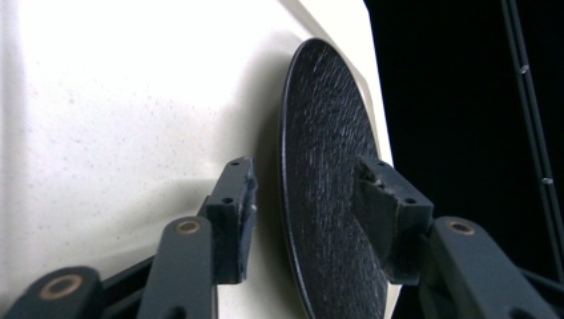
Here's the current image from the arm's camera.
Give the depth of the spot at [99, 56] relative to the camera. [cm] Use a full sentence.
Relative to the camera, the spot at [99, 56] sits at a depth of 8.4 cm.
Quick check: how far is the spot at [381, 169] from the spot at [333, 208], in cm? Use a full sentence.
The vector from the spot at [381, 169] to the spot at [333, 208] has a length of 10.8 cm.
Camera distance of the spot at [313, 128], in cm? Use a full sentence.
The estimated depth of the spot at [313, 128] from the camera is 18.4 cm.
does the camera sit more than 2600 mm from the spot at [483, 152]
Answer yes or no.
no
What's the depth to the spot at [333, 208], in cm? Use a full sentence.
The spot at [333, 208] is at a depth of 19.8 cm.
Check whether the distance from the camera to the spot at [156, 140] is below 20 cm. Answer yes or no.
yes
